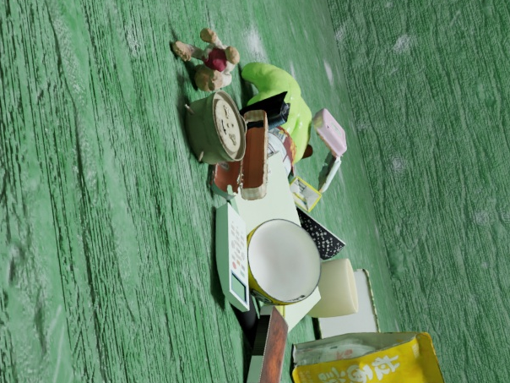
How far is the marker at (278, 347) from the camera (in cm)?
108.8
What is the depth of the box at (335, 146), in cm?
148.2
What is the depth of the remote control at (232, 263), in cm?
97.5
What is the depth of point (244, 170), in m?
1.05
